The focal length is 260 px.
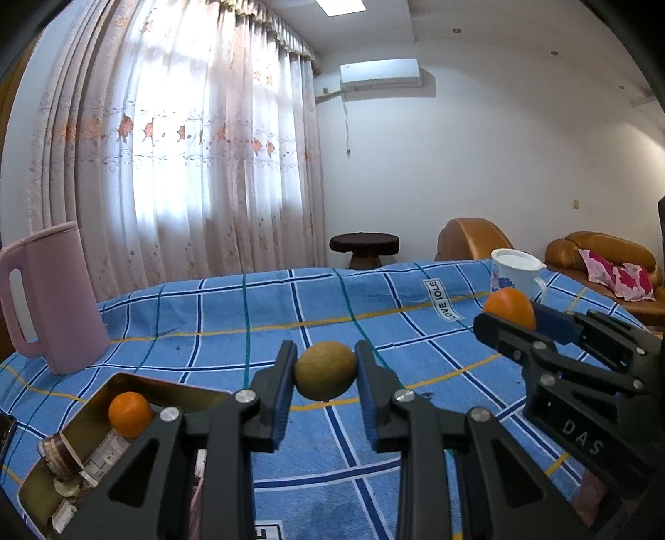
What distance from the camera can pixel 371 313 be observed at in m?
0.38

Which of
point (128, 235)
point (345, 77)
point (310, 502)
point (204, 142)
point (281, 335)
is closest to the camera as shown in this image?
point (310, 502)

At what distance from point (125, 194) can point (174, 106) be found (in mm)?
542

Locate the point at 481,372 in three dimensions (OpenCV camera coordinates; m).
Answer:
(0.174, 0.099, 0.232)

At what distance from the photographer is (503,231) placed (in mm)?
2033

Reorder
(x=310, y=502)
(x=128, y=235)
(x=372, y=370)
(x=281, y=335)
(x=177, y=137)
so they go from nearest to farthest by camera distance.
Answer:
(x=372, y=370)
(x=310, y=502)
(x=281, y=335)
(x=128, y=235)
(x=177, y=137)

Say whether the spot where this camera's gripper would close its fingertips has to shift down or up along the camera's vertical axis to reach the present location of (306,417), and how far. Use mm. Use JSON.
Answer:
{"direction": "down", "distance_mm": 84}

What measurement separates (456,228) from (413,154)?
1157mm

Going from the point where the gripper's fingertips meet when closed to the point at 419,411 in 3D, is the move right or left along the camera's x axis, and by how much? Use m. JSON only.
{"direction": "right", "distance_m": 0.030}

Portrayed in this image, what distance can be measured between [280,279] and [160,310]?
210 mm

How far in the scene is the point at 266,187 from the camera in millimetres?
1682

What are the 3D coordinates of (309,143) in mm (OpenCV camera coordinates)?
(-150, -1333, 2135)

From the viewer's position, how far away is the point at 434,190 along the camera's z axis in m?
2.17

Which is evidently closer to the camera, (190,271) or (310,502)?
(310,502)

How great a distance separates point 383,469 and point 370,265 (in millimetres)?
2038

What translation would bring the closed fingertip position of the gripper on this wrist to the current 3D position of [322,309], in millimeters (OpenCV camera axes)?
(-4, 2, 247)

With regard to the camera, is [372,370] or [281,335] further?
[281,335]

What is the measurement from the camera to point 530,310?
115 millimetres

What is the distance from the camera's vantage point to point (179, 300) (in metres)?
0.36

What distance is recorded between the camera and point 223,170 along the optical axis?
1.21 metres

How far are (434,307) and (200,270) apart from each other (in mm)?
1180

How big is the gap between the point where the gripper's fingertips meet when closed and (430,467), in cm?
8.8

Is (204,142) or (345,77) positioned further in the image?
(345,77)

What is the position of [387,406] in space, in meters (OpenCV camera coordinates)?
(0.020, 0.040, 0.074)

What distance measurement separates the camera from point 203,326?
0.35 metres

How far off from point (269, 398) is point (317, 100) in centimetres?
292.6

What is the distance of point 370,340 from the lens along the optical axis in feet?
1.06
